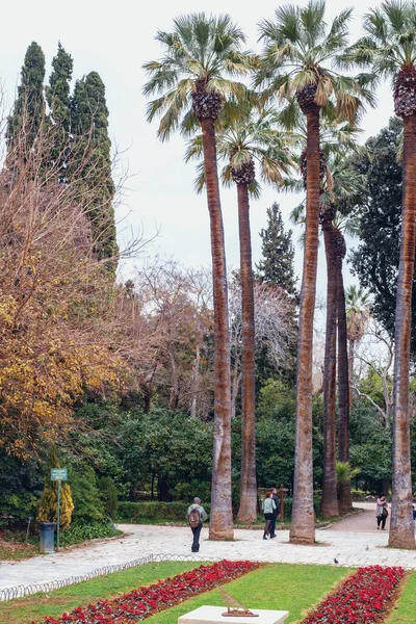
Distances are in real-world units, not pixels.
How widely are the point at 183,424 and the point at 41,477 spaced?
432 inches

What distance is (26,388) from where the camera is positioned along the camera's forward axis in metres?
20.0

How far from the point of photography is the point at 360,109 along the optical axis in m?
27.6

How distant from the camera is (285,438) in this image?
111 ft

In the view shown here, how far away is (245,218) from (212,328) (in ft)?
56.6

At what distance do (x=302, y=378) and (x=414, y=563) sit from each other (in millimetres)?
6518

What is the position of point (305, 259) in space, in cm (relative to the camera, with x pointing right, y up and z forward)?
(295, 159, 2581)

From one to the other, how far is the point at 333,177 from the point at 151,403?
60.6ft

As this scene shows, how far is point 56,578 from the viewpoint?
693 inches

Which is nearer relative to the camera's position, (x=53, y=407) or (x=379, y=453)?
(x=53, y=407)

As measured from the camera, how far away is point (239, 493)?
3203cm

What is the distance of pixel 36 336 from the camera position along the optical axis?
65.2ft

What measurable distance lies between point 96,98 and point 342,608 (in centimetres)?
3258

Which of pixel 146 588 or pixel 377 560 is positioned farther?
pixel 377 560

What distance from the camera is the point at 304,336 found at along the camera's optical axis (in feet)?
83.7

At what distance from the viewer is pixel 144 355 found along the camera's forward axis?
34.3 metres

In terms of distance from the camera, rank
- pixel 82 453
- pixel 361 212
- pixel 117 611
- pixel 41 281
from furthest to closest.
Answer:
pixel 361 212
pixel 82 453
pixel 41 281
pixel 117 611

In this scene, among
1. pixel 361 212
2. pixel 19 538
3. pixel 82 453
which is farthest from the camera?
pixel 361 212

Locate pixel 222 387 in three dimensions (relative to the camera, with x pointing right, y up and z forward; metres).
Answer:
(0.42, -2.28, 25.75)

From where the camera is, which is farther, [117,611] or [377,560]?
[377,560]

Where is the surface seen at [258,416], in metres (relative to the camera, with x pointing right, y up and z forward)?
(2.74, -5.67, 46.22)

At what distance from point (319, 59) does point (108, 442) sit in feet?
55.6

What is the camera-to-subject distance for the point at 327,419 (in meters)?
33.3
